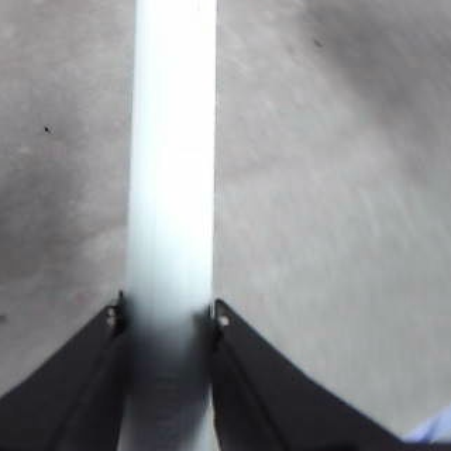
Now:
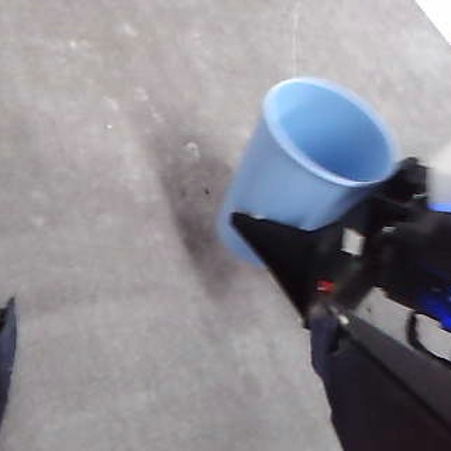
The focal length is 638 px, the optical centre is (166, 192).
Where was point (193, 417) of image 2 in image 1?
[330, 280]
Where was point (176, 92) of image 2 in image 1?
out of view
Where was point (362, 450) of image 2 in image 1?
on the gripper
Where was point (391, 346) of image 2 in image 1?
on the gripper
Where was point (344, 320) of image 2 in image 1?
on the gripper
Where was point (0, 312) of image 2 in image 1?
on the gripper
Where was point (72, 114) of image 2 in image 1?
out of view
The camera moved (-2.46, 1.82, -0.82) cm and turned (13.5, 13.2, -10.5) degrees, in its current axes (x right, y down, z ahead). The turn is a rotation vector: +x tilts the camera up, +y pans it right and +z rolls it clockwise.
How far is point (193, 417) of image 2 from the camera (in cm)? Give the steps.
In image 1: (330, 280)
Lens distortion: small
Without the rotation = (330, 280) rotated by (-13.5, -13.2, 10.5) degrees = (152, 453)
Shift in x = 152 - 193 = -41 px
Pixels from centre = 152 - 166 = -14 px
Depth = (focal length · move right - pixels from centre · move ahead) / shift = (638 · (-2.46) - (-14) · (-0.82)) / (-41) = (-1569.48 - 11.48) / (-41) = -1580.96 / (-41) = 38.6 cm
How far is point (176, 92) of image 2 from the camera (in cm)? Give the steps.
In image 1: out of view, so can't triangulate
Depth by eye ≈ 57.3 cm
